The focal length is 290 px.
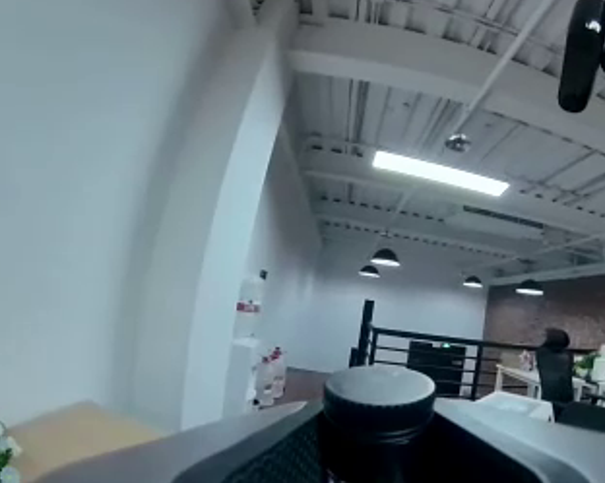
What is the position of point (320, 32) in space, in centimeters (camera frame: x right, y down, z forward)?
(6.8, -133.6, 165.5)

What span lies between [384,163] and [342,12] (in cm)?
116.9

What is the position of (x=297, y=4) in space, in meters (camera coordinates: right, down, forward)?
(-0.090, -1.485, 1.584)

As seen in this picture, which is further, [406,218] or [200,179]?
[406,218]

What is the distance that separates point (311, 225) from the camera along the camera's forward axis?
4.50 m

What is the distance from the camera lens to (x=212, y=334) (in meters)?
1.38

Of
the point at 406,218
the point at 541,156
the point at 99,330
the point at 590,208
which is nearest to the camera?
the point at 99,330

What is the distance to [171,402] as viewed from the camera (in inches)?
44.57

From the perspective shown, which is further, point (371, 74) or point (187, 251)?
point (371, 74)

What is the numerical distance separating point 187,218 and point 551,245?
5039mm

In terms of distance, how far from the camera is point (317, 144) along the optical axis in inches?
133.13

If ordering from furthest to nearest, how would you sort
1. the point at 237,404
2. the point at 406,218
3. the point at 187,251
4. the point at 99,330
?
1. the point at 406,218
2. the point at 237,404
3. the point at 187,251
4. the point at 99,330

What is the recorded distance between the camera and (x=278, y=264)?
11.074 feet

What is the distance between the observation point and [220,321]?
145.1 cm

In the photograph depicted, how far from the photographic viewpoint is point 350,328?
4644mm

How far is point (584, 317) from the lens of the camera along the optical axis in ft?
11.63

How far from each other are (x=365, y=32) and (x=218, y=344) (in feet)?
6.66

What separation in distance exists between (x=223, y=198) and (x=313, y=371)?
407.2 cm

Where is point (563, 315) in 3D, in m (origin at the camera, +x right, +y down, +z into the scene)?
(4.662, 1.352, 3.906)

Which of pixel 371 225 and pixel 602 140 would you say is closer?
pixel 602 140

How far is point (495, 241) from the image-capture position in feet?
13.85

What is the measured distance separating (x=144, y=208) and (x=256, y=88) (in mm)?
782

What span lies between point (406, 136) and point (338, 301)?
9.474ft
